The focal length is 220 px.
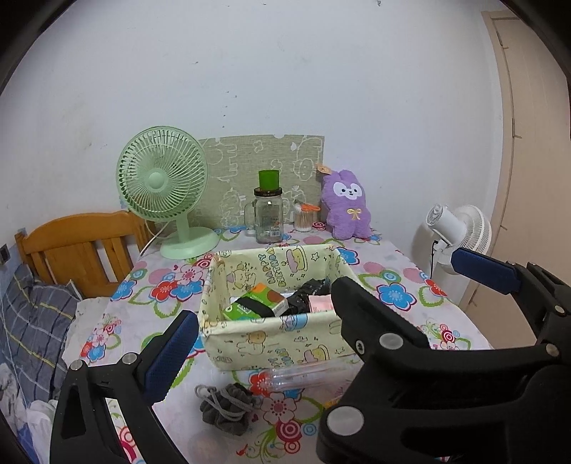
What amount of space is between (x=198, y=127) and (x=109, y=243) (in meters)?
0.510

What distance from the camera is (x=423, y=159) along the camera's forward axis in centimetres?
68.9

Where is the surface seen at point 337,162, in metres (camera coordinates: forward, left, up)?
(0.655, -0.159, 0.280)

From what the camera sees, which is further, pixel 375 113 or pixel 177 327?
pixel 375 113

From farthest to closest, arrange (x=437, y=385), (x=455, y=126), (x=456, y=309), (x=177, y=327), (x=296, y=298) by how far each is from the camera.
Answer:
(x=455, y=126), (x=456, y=309), (x=296, y=298), (x=177, y=327), (x=437, y=385)

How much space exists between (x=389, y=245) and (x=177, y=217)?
562 mm

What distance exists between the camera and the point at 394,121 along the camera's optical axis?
0.608 metres

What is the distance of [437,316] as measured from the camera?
1.063 ft

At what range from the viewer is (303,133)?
23.53 inches

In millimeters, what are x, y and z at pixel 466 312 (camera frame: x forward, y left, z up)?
(1040, -1164, -413)

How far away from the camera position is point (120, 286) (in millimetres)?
393

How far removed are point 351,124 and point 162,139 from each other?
1.810 ft

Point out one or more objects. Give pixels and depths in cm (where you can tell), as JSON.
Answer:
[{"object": "clear plastic bottle", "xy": [303, 375]}, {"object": "yellow cartoon-print fabric bin", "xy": [250, 339], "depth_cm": 21.8}, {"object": "purple plush rabbit", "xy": [348, 205], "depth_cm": 59.2}, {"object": "floral tablecloth", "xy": [389, 282], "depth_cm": 42.3}, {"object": "pink packet", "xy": [321, 303], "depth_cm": 32.3}, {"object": "green-and-orange carton", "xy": [255, 303], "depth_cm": 27.9}]

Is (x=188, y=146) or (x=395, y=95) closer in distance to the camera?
(x=188, y=146)

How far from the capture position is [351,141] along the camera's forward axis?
24.72 inches

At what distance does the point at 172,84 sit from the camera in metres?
0.444

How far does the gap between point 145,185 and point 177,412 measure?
0.409 metres

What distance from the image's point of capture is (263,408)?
208 millimetres
